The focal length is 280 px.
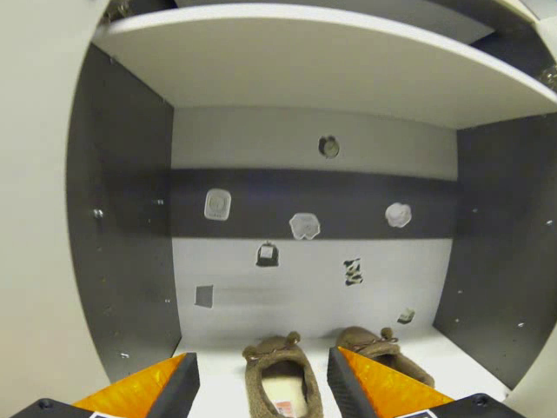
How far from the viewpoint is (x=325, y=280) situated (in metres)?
0.438

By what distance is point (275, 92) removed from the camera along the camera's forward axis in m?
0.352

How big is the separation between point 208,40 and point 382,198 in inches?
14.27

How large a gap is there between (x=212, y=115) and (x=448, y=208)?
450 millimetres

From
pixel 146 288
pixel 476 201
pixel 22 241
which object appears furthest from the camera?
pixel 476 201

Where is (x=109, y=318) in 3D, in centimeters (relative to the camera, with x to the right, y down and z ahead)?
(-15.1, 11.0, 19.8)

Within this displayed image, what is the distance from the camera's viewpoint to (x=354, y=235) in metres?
0.436

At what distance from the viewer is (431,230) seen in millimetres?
450

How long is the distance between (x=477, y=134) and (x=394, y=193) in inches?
8.17

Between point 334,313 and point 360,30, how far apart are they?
46.0 centimetres

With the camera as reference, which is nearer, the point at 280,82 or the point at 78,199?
the point at 78,199

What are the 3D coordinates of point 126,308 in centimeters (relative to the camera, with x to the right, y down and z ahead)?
(-15.4, 11.3, 23.5)

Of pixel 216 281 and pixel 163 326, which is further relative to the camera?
pixel 216 281

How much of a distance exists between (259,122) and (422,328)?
0.537 meters

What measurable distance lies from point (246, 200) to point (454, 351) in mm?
477

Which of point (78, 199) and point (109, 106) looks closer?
point (78, 199)

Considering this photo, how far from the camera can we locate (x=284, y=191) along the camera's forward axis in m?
0.419

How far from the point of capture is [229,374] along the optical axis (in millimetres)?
337

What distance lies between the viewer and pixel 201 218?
0.408 metres

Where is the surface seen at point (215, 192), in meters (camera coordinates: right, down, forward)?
(-0.093, -0.029, 0.407)

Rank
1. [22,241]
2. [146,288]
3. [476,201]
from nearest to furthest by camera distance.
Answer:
[22,241]
[146,288]
[476,201]

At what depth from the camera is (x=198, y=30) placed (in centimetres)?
18.6

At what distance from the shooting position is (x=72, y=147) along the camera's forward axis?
0.156 metres
